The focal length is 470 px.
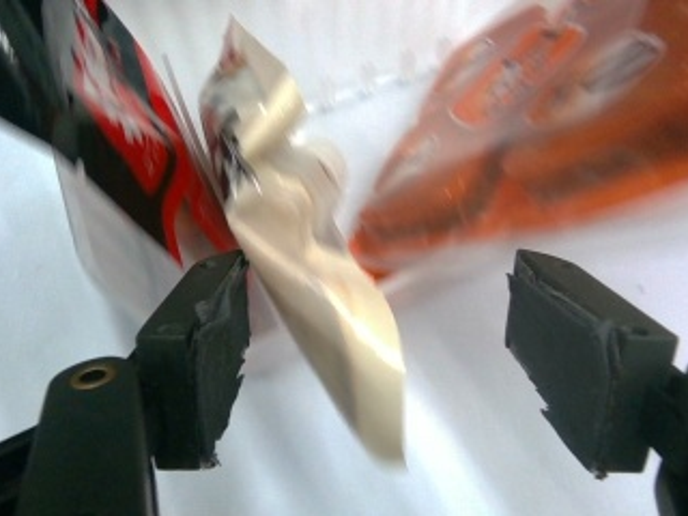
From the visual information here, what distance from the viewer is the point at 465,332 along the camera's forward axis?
203 mm

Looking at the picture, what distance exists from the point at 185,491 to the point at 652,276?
8.67 inches

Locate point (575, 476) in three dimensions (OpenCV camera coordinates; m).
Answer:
(0.087, 0.082, 0.176)

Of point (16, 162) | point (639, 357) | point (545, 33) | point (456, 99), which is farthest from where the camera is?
point (16, 162)

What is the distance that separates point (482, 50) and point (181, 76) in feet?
0.46

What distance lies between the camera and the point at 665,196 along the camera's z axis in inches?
4.09

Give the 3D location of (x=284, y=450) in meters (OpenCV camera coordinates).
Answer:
(-0.023, 0.074, 0.180)

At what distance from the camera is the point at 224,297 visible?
80 millimetres

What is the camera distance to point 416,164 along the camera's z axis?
18.8cm

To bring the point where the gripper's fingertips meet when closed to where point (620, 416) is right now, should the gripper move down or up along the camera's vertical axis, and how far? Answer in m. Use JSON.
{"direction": "down", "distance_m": 0.017}

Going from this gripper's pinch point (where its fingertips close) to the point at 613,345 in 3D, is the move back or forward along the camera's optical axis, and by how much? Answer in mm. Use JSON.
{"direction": "back", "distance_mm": 44}

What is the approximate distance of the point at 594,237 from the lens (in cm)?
22.5

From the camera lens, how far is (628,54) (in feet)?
0.41

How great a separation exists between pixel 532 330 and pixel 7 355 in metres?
0.21

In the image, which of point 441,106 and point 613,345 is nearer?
point 613,345

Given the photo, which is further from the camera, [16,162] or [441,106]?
[16,162]

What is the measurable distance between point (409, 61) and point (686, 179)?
0.655 feet

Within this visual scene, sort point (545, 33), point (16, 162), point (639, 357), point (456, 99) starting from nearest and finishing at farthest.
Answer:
point (639, 357)
point (545, 33)
point (456, 99)
point (16, 162)

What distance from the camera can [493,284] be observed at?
21.3 cm

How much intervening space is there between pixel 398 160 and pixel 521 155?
0.253ft

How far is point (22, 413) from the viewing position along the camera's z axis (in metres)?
0.19

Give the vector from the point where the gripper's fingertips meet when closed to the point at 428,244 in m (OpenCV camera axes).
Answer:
(0.023, -0.011, 0.056)

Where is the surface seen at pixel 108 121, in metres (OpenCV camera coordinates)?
(-0.047, -0.027, 0.093)

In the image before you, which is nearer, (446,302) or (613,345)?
(613,345)

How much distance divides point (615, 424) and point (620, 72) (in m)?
0.10

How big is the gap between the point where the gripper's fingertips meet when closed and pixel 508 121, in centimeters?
7.9

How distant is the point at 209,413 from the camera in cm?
7.2
